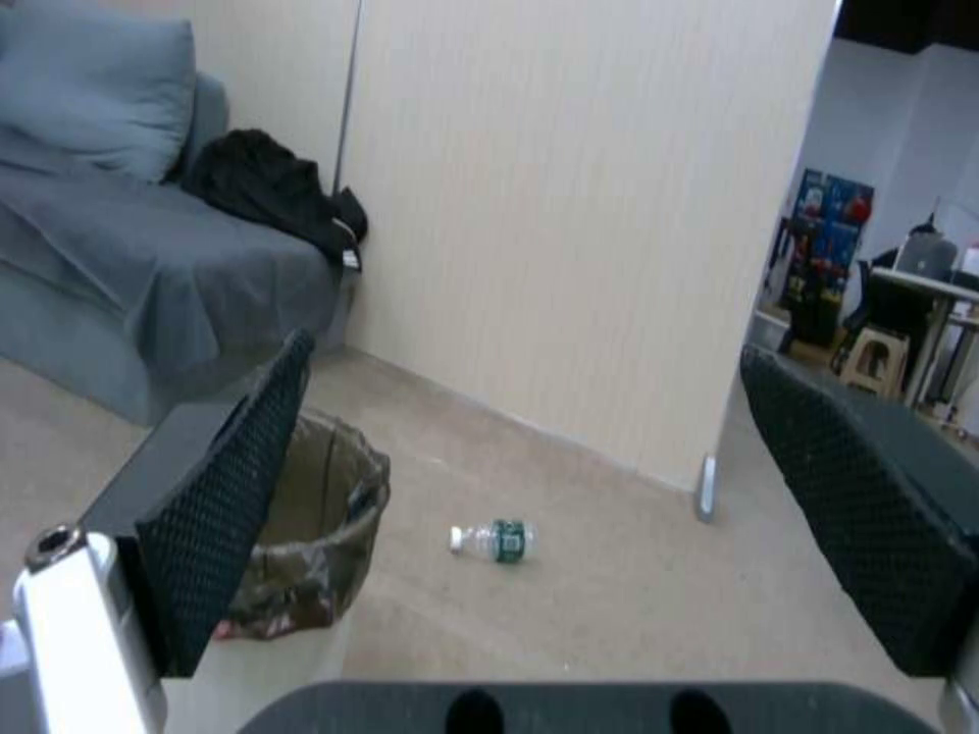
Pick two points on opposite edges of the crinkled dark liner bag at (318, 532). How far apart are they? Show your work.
Physical span: about 22.5 cm
Edges: (279, 635), (357, 430)
Span in pixels = sqrt((357 - 279)^2 + (635 - 430)^2) = 219 px
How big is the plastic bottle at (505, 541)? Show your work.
Physical span: about 17.0 cm
Edges: (450, 541), (536, 541)
Span in pixels = 536 - 450 = 86 px
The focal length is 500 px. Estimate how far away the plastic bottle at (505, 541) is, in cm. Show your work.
Depth = focal length * physical span / span in pixels = 500 * 17.0 / 86 = 98.8 cm
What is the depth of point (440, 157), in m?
1.557
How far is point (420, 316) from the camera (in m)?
1.658
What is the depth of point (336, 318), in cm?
162.7
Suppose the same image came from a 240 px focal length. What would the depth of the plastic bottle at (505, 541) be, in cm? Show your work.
Depth = focal length * physical span / span in pixels = 240 * 17.0 / 86 = 47.4 cm
